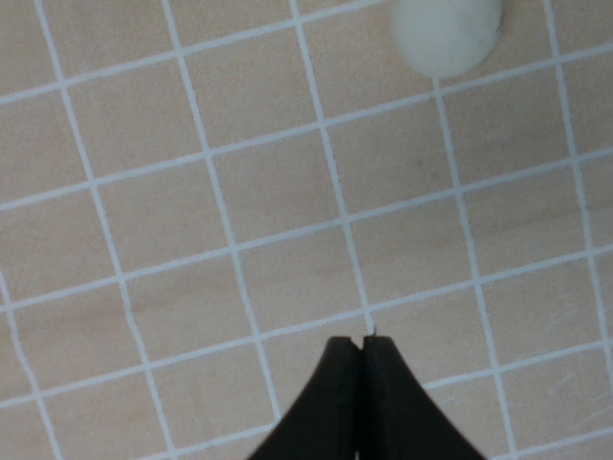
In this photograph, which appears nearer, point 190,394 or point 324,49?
point 324,49

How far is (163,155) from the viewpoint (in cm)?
23.5

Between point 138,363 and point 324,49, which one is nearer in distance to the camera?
point 324,49

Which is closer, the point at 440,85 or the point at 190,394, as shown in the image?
the point at 440,85

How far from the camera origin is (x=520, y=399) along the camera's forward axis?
24.2cm

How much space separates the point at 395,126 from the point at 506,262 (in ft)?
0.24

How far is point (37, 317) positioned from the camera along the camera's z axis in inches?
9.70

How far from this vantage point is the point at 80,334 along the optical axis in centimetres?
24.6

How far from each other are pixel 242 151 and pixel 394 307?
89 millimetres

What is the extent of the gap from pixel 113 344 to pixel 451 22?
0.18 meters

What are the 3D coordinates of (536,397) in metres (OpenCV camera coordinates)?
(0.098, 0.072, 0.241)

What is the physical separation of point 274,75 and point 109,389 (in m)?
0.15

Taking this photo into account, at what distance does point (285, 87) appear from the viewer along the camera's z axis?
0.23 meters

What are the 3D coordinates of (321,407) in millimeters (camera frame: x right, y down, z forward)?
(2, 27, 87)

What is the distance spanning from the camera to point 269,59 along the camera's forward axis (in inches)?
8.96

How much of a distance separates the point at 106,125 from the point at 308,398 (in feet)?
0.58

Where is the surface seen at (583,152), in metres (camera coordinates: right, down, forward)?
(0.111, -0.031, 0.226)

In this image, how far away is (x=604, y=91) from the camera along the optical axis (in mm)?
223

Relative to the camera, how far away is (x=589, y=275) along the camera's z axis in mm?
233

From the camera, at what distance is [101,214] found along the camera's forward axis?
0.785ft

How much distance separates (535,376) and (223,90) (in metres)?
0.18
